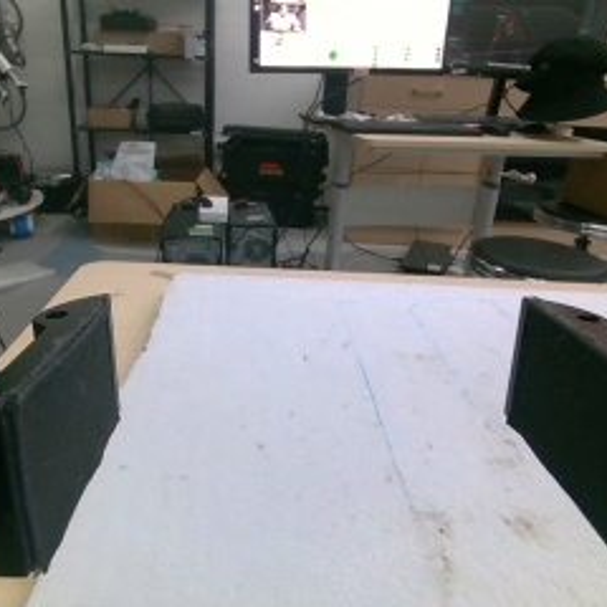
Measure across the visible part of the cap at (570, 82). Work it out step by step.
Actual size ≈ 21.6 cm
Edges: (570, 39), (570, 120)
Size in the image = 120 - 39 = 81 px
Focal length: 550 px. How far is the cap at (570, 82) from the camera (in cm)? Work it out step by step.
Depth = focal length · actual size / size in the image = 550 · 21.6 / 81 = 146.7 cm
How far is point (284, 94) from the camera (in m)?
3.038
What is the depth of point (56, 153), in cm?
311.0
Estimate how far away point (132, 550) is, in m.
0.200
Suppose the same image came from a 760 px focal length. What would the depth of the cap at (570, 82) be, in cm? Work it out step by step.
Depth = focal length · actual size / size in the image = 760 · 21.6 / 81 = 202.7 cm
